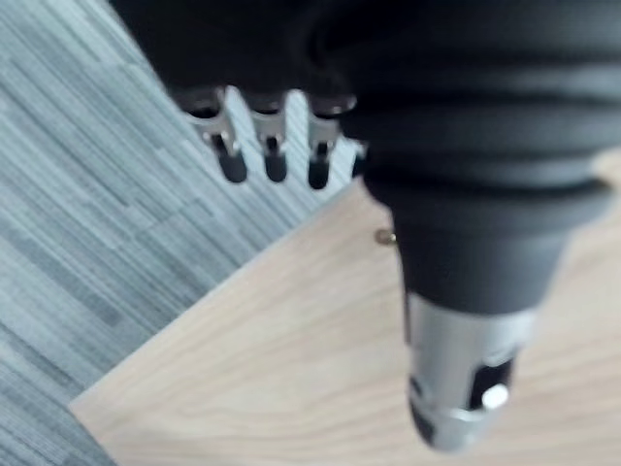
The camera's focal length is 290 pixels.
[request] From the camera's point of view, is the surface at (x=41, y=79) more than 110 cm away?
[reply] No.
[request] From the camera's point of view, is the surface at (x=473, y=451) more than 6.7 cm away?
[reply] Yes.
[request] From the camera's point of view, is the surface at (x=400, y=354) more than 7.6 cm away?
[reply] Yes.
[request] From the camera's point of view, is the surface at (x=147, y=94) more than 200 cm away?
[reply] No.
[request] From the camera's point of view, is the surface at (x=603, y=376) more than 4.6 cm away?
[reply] Yes.
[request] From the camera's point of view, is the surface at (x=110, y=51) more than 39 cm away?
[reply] Yes.
